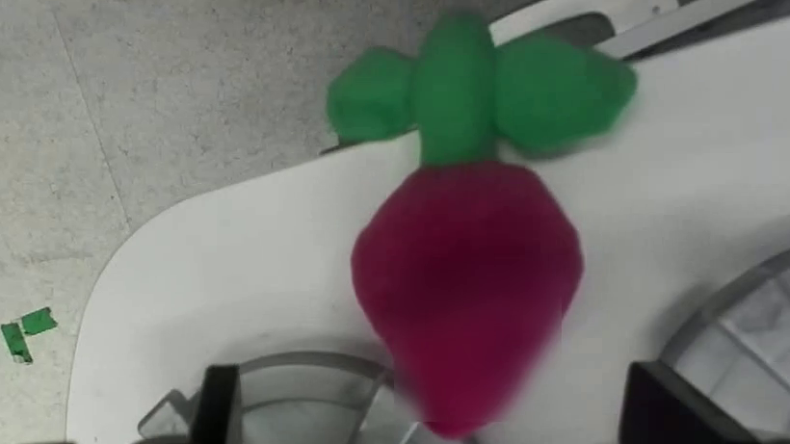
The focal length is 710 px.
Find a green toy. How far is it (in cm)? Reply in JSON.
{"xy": [538, 91], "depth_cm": 19.1}
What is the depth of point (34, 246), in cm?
76.1
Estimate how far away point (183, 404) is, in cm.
23.0
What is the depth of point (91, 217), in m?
0.738
